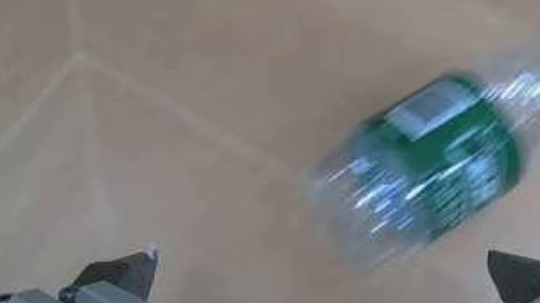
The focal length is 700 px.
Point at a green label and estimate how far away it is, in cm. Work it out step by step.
Position in the image: (447, 133)
Edge pixels: (418, 92), (484, 207)
Size in the image = √((484 − 418)² + (207 − 92)²) = 133 px
Actual size ≈ 5.7 cm
Depth = focal length × actual size ÷ size in the image = 700 × 5.7 ÷ 133 = 30.0 cm
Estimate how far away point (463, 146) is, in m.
0.292
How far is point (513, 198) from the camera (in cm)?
34.3
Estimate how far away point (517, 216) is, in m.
0.339
